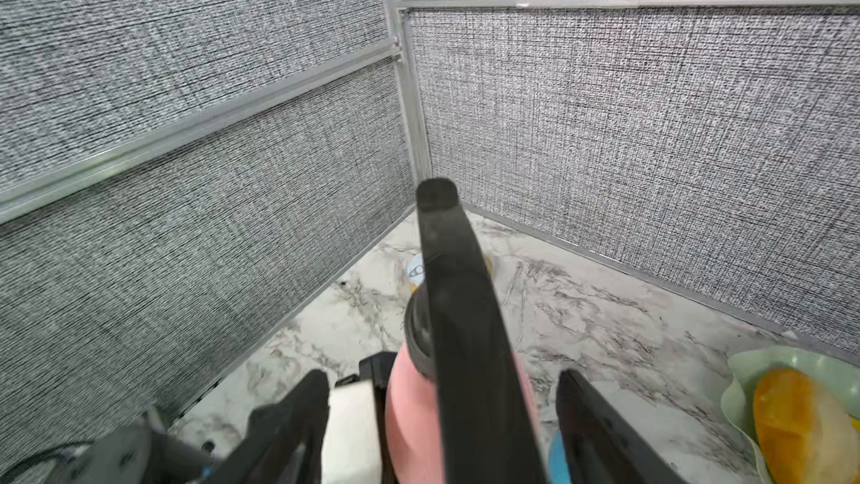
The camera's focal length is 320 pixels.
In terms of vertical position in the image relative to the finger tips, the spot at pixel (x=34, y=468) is further down.
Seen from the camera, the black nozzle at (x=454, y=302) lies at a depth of 3 inches.
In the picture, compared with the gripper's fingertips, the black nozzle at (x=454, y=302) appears higher.
